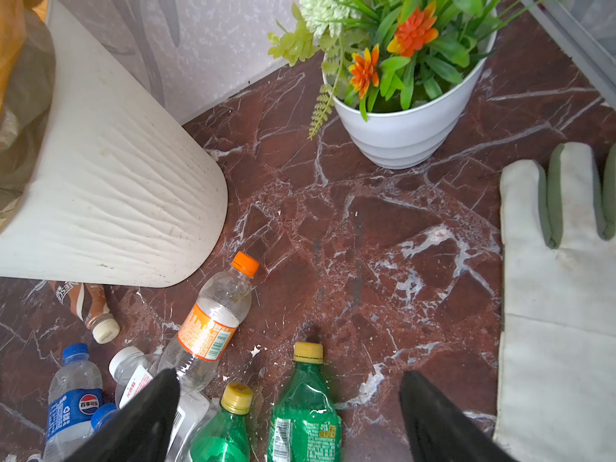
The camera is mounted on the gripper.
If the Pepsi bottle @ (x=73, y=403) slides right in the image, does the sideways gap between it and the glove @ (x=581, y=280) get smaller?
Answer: Yes
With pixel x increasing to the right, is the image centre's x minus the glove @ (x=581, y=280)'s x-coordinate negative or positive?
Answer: Negative
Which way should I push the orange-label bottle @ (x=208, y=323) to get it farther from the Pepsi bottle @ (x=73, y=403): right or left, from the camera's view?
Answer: Right
